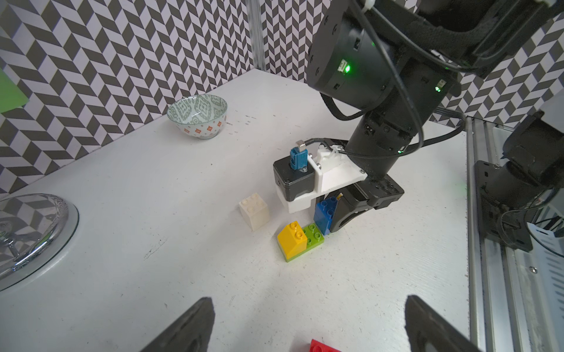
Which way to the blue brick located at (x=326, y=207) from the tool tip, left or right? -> right
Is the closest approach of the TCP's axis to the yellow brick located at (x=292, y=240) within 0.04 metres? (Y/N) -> N
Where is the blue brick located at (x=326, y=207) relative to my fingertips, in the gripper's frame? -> right: 0.041 metres, then down: 0.059 metres, then forward: 0.171 metres
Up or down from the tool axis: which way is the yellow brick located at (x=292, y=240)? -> down
